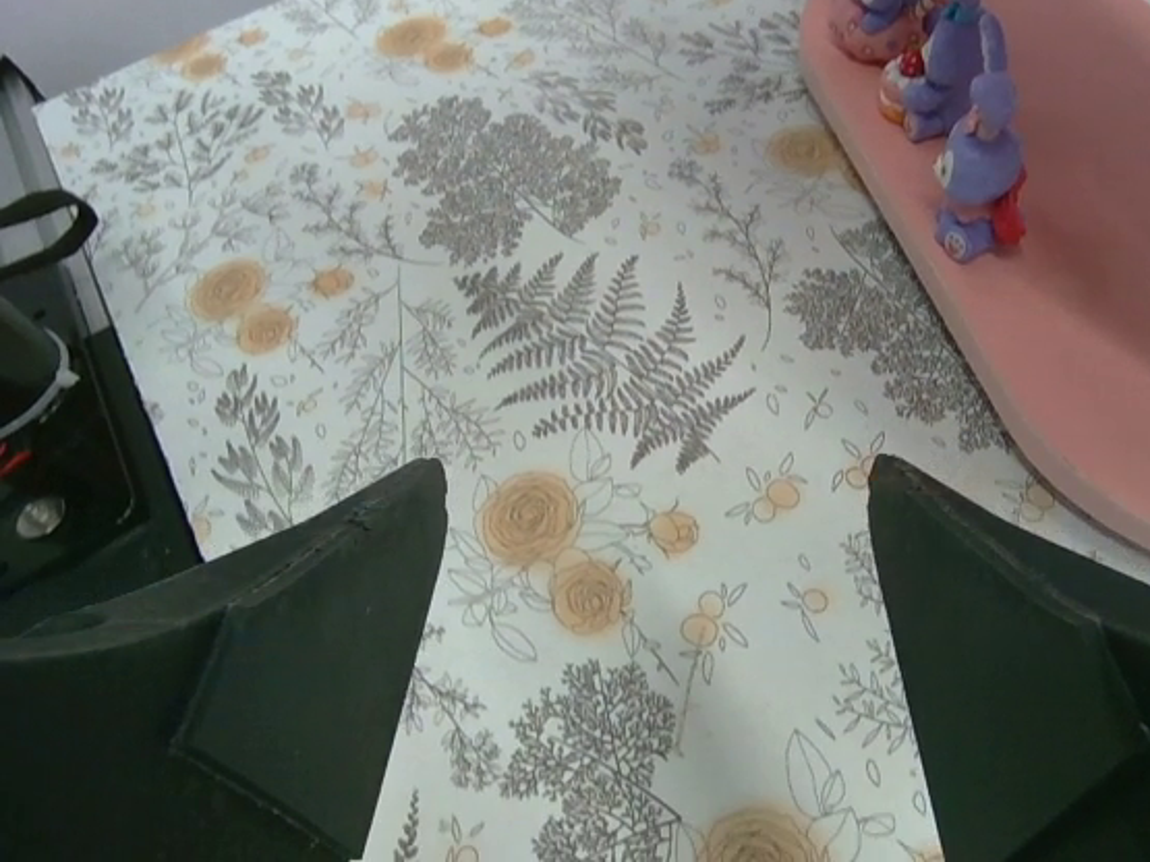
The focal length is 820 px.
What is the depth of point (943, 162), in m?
0.309
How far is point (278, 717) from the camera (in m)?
0.086
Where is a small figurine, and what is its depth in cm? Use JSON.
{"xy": [979, 168], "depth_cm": 29.7}
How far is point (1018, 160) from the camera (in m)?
0.299
